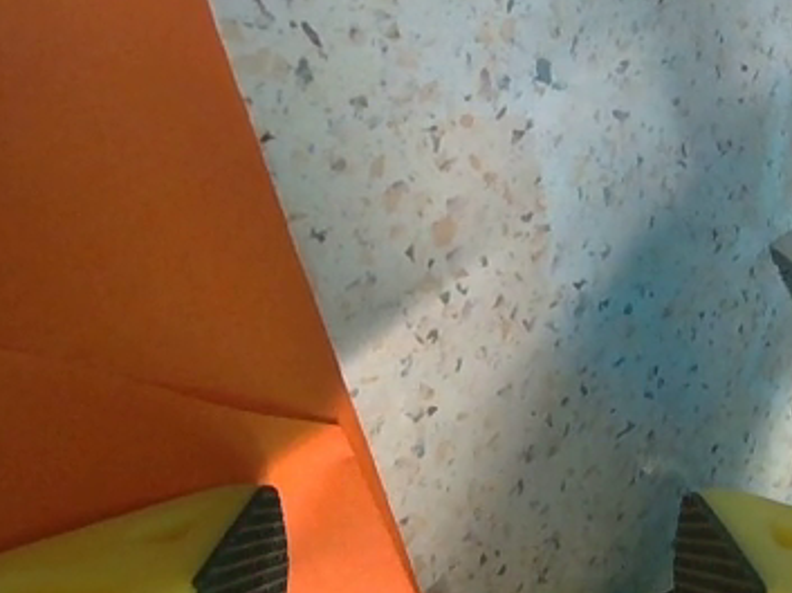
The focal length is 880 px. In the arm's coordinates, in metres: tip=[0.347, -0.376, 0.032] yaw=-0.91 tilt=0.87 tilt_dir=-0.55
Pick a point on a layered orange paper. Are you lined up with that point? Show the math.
Layered orange paper: pixel (34, 322)
Going straight down, the gripper lands at: (369, 472)
Offset right in the image ~ -0.036 m
Offset up in the image ~ 0.028 m
Image right, in the arm's axes = (cos(yaw), sin(yaw)) = (cos(-0.91), sin(-0.91)) = (0.614, -0.790)
Image up, in the arm's axes = (-sin(yaw), cos(yaw)) = (0.790, 0.614)
Move = offset right * image right + offset up * image up = -0.036 * (0.614, -0.790) + 0.028 * (0.790, 0.614) = (0.000, 0.046) m
Target = tip + move = (0.347, -0.376) + (0.000, 0.046) = (0.347, -0.330) m
Distance to move = sqrt(0.000**2 + 0.046**2) = 0.046 m
Lined up (within 0.02 m)? 0.046 >= 0.02, so no
